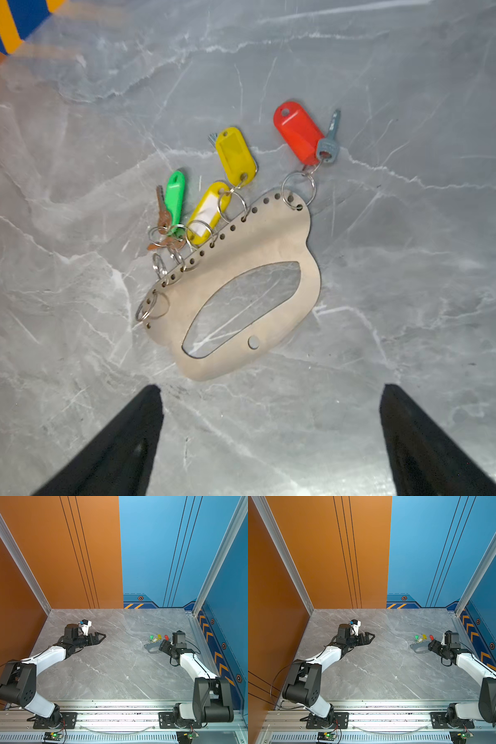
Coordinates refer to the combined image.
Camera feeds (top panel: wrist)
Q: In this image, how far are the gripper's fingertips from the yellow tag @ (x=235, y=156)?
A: Roughly 159 mm.
